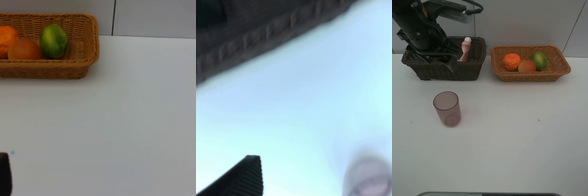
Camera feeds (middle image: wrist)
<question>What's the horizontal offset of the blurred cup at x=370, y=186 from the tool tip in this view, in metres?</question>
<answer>right by 0.042</answer>
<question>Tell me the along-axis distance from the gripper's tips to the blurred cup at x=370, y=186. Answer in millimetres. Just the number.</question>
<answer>121</answer>
